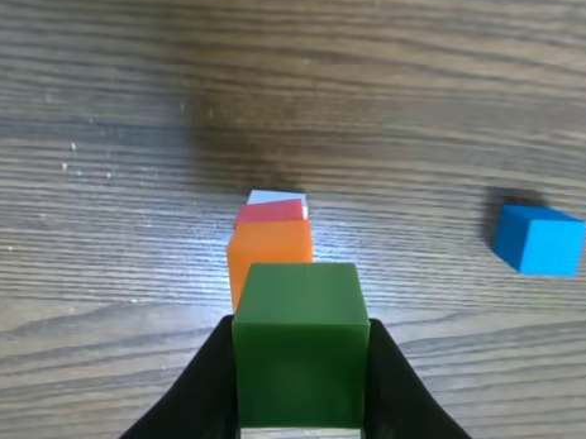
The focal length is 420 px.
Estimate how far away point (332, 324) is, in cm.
7.7
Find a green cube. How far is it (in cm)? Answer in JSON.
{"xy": [303, 318], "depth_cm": 7.9}
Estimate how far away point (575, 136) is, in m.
0.20
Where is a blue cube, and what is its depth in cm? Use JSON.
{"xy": [538, 243], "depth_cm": 18.2}
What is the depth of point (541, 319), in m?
0.22
